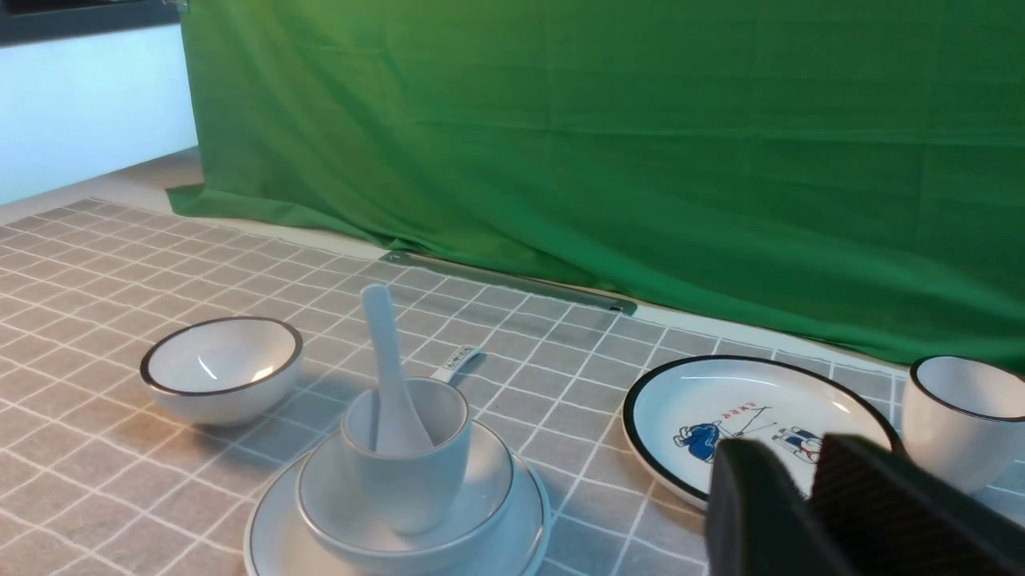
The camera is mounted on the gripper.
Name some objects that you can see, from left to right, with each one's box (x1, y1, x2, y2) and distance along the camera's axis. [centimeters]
1. white bowl: [140, 317, 303, 426], 57.0 cm
2. green cloth: [171, 0, 1025, 369], 61.4 cm
3. white plate: [243, 454, 552, 576], 43.2 cm
4. white bowl: [296, 422, 515, 576], 43.3 cm
5. white cup: [341, 378, 471, 534], 40.3 cm
6. white spoon: [361, 285, 433, 456], 42.9 cm
7. white plate: [623, 355, 902, 510], 55.3 cm
8. white cup: [902, 356, 1025, 494], 44.4 cm

